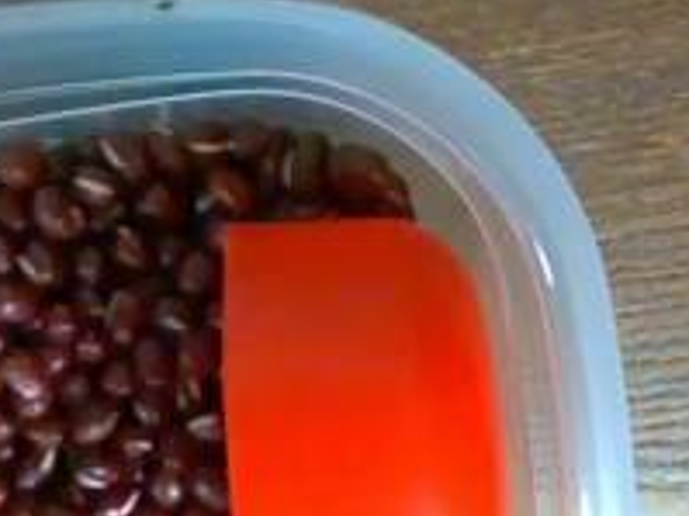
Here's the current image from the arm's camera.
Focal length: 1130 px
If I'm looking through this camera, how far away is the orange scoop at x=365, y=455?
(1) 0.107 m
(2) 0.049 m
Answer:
(1)
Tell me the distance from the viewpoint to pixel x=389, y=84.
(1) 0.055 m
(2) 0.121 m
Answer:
(2)
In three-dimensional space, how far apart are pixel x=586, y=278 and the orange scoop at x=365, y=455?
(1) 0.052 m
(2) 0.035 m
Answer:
(2)
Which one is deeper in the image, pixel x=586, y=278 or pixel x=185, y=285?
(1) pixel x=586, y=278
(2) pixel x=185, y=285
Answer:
(2)
